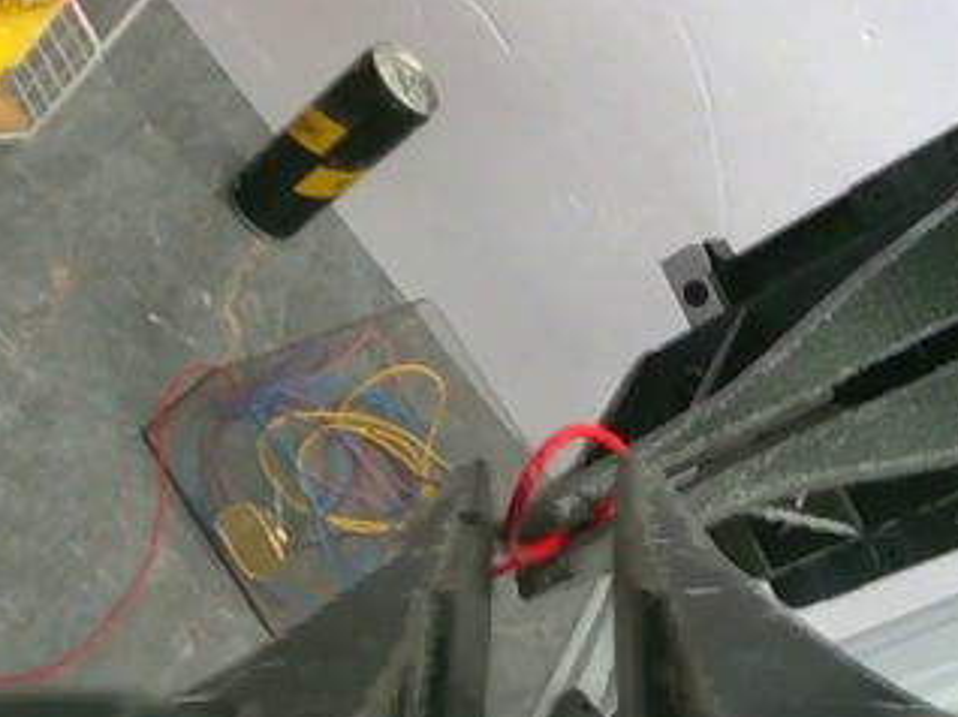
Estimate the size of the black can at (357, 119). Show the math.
Real span ≈ 15.5 cm
Edges: (244, 221), (420, 65)
Span in pixels = sqrt((420 - 244)^2 + (221 - 65)^2) = 235 px
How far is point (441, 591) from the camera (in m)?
0.100
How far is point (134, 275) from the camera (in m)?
0.666
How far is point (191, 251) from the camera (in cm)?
71.5
